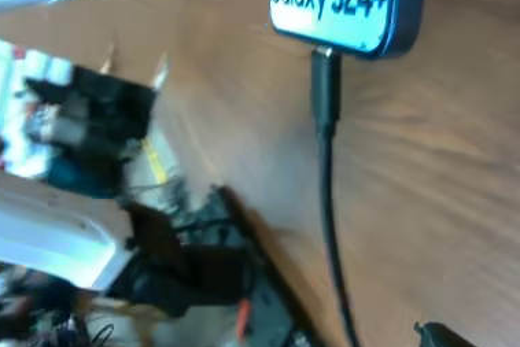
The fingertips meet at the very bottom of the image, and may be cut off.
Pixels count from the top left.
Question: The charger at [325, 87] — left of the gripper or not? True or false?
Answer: False.

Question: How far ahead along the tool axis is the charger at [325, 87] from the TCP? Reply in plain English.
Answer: Counting only the direction the gripper points, the charger at [325, 87] is ahead of the jaw tips by 0.059 m.

